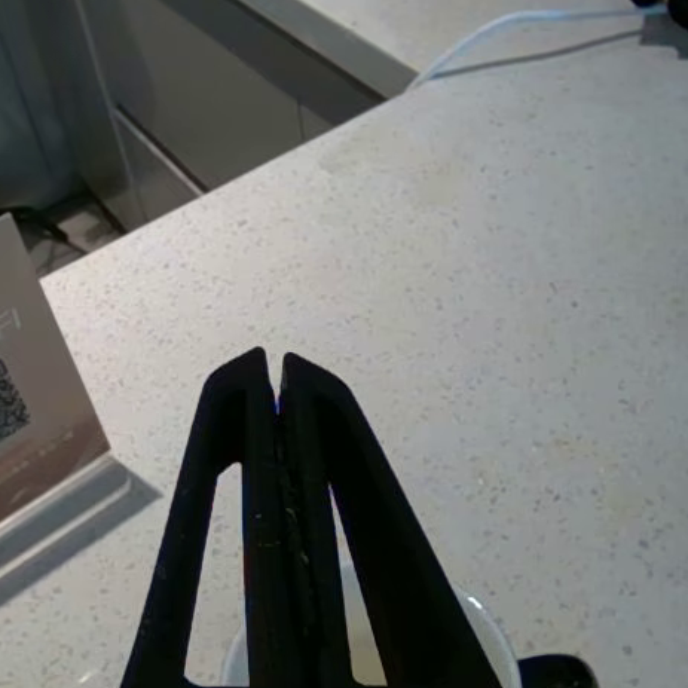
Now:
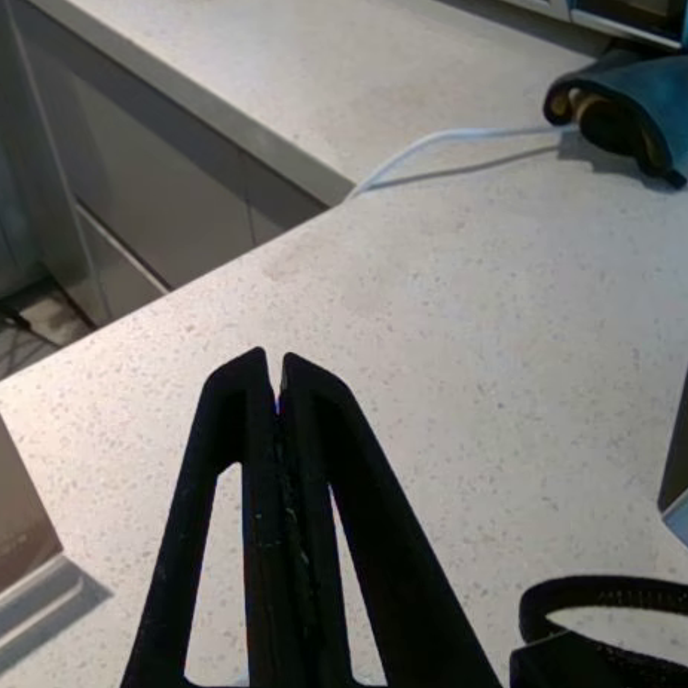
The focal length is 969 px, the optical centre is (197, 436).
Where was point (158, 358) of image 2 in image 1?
[208, 254]
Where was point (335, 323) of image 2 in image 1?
[396, 217]
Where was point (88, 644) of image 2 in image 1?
[136, 545]
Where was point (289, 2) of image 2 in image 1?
out of view
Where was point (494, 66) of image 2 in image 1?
out of view
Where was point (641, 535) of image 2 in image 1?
out of view
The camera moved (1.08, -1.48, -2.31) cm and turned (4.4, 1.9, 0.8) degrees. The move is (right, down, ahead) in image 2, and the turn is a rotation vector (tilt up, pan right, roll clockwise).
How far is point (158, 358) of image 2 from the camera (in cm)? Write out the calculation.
Same point in image 1: (208, 254)
Lens distortion: small
With the camera's turn undone = (208, 254) rotated by (-4.4, -1.9, -0.8) degrees = (174, 330)
Parallax in y = 330 - 358 = -28 px
Pixels from centre = 330 - 436 = -106 px
Depth = (focal length * move down - pixels from centre * move ahead) / parallax = (969 * (-1.48) - (-106) * (-2.31)) / (-28) = (-1434.12 - 244.86) / (-28) = -1678.98 / (-28) = 60.0 cm
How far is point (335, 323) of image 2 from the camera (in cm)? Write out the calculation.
Same point in image 1: (396, 217)
Lens distortion: small
With the camera's turn undone = (396, 217) rotated by (-4.4, -1.9, -0.8) degrees = (358, 293)
Parallax in y = 293 - 323 = -30 px
Pixels from centre = 293 - 436 = -143 px
Depth = (focal length * move down - pixels from centre * move ahead) / parallax = (969 * (-1.48) - (-143) * (-2.31)) / (-30) = (-1434.12 - 330.33) / (-30) = -1764.45 / (-30) = 58.8 cm
